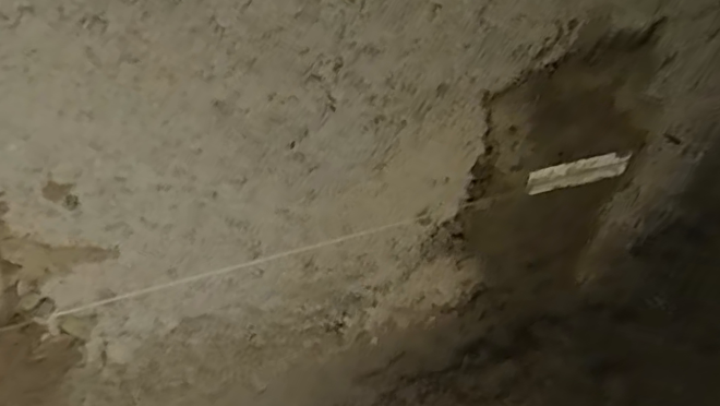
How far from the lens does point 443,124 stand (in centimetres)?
50.2

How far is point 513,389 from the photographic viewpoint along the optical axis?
0.736 metres

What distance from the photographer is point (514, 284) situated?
0.726 meters

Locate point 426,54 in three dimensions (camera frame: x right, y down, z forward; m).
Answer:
(0.045, -0.102, 0.445)

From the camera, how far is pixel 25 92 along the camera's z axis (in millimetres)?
339

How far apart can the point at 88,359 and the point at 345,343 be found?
0.246m

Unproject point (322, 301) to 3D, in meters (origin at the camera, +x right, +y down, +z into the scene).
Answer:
(-0.034, 0.089, 0.585)

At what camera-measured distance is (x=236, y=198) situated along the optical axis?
455mm

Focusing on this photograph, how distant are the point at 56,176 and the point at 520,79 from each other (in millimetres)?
338

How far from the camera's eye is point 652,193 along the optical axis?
746 mm

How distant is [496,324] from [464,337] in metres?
0.045

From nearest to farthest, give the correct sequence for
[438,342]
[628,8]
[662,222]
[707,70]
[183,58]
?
[183,58]
[628,8]
[707,70]
[438,342]
[662,222]

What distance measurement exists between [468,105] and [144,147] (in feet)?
0.796

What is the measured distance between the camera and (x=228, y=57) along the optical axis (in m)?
0.383

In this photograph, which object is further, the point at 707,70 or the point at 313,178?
the point at 707,70

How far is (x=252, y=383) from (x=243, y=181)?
25.6 cm

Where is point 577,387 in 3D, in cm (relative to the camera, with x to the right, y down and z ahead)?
(25.0, 21.2, 74.5)

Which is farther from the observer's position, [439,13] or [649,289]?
[649,289]

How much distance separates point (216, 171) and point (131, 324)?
146 mm

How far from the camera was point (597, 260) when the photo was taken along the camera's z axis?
2.537 ft

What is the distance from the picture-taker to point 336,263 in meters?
0.554

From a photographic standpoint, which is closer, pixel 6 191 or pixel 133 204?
pixel 6 191

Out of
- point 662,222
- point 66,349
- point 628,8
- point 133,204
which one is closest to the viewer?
point 133,204
